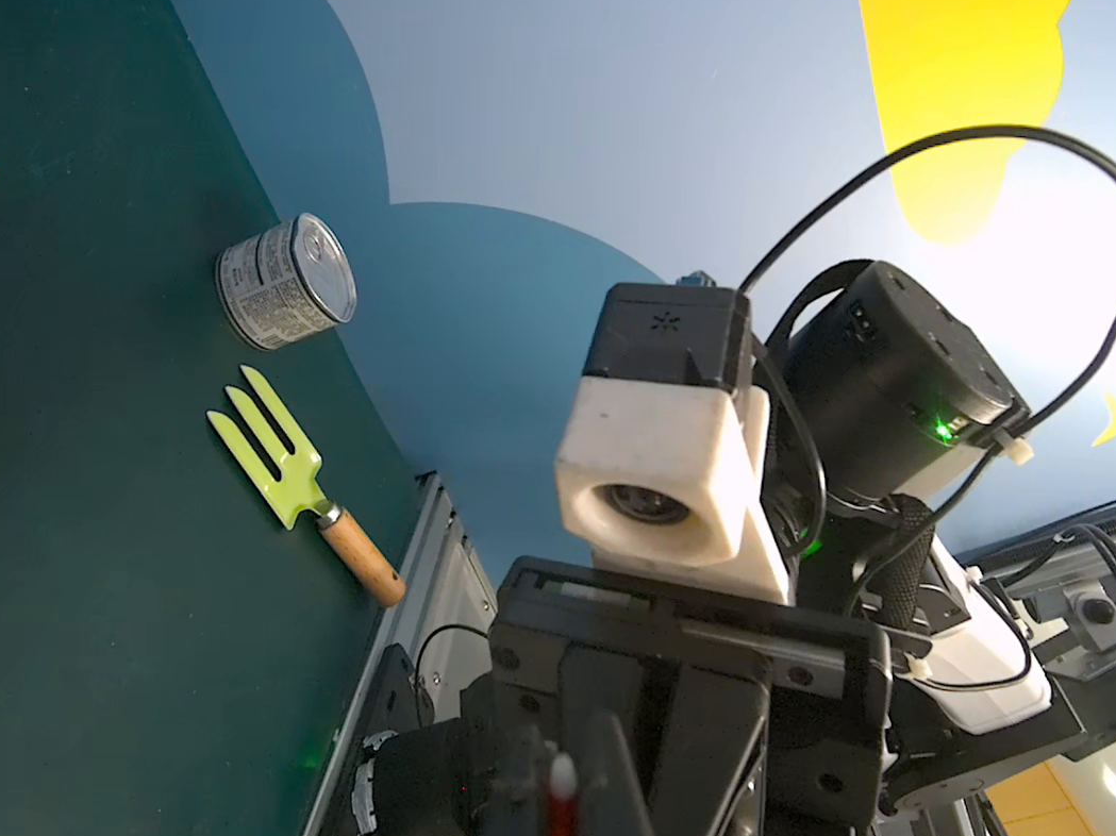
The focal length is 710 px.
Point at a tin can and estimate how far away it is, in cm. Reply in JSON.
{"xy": [282, 276], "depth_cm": 45.2}
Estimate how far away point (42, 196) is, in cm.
35.2
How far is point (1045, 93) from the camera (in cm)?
54.8
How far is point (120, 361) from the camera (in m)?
0.366
